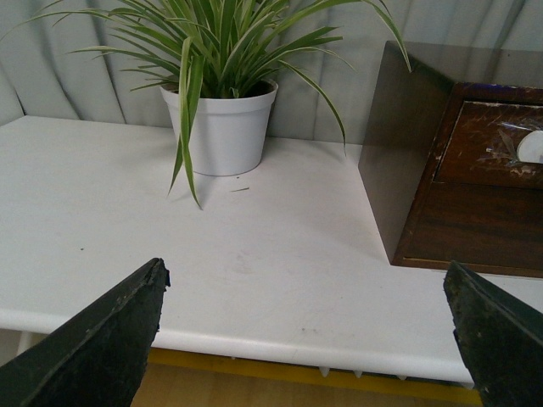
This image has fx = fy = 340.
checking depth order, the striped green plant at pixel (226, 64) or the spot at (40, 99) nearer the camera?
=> That's the striped green plant at pixel (226, 64).
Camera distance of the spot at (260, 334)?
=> That's 31.4cm.
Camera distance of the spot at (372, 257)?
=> I'd estimate 41.0cm.
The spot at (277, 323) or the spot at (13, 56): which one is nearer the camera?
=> It's the spot at (277, 323).
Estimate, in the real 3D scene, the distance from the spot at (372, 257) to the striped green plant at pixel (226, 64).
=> That's roughly 32.6cm.
